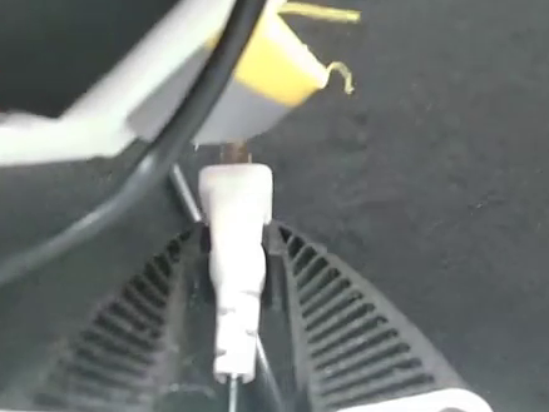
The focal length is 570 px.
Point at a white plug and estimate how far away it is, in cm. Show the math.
Position in the image: (235, 203)
Opposite edges: (235, 164), (235, 377)
Apparent size = 377 - 164 = 213 px
True size ~ 4.0 cm
Depth = focal length * true size / apparent size = 570 * 4.0 / 213 = 10.7 cm
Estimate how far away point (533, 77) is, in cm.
25.2
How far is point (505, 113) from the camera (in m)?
0.24
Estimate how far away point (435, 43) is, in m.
0.24
